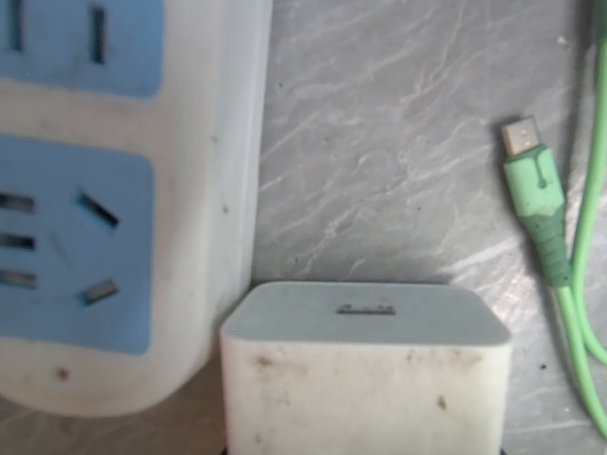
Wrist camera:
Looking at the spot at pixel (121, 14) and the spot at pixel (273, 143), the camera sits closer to the spot at pixel (121, 14).
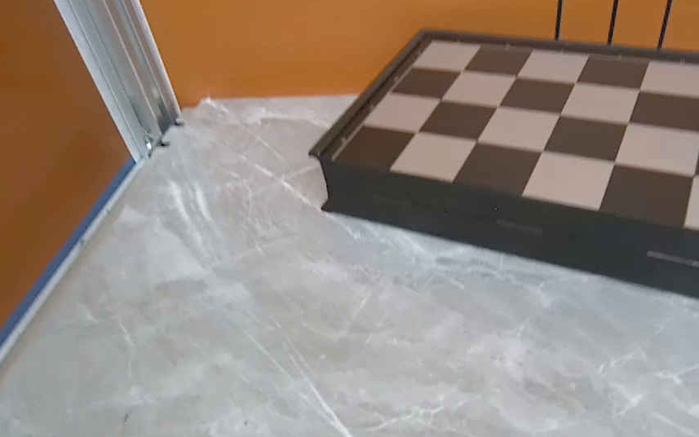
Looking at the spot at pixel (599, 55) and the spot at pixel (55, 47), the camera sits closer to the spot at pixel (599, 55).
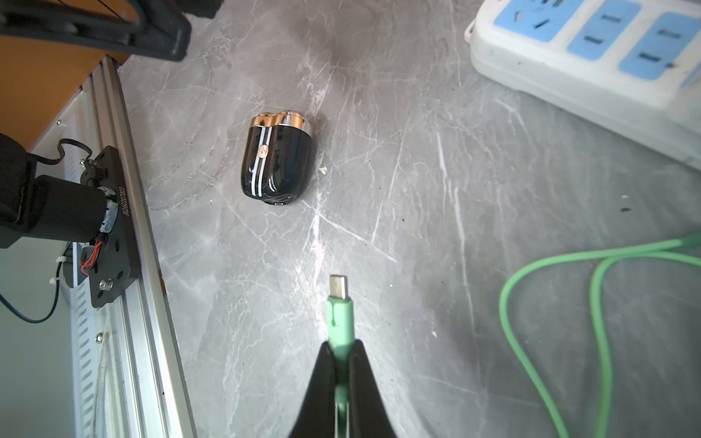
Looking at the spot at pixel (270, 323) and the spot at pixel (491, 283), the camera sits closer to the spot at pixel (491, 283).
